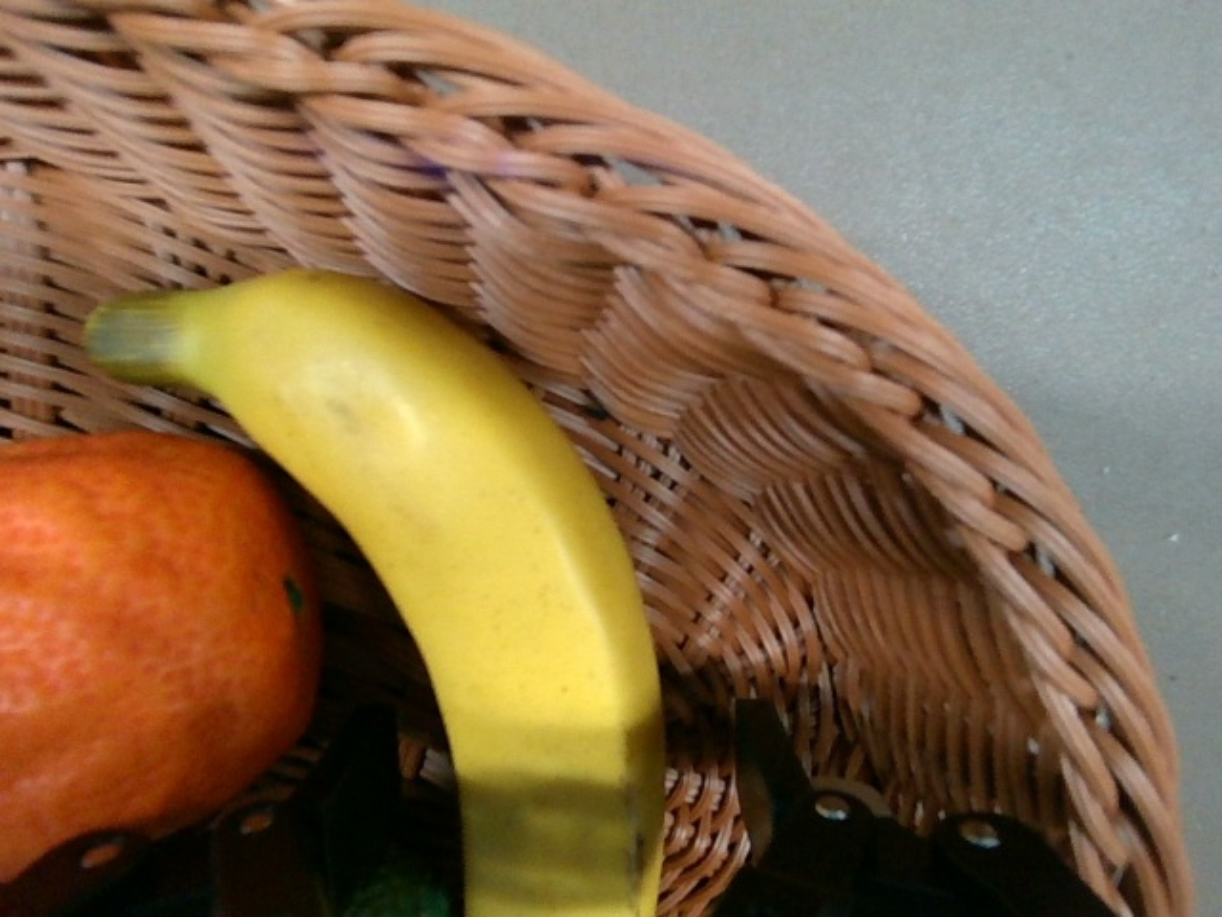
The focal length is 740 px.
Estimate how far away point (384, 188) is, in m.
0.10
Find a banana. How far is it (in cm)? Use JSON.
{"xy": [396, 419], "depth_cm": 11.1}
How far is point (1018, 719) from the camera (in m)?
0.10
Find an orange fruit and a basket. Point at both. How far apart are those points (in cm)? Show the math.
Orange fruit: at (163, 631), depth ≈ 10.2 cm
Basket: at (863, 545), depth ≈ 11.9 cm
Gap across the image ≈ 10.4 cm
Depth gap = 11.9 - 10.2 = 1.7 cm
Total distance = √(gap across the image² + depth gap²) = √(10.4² + 1.7²) = 10.5 cm
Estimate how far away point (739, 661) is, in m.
0.16
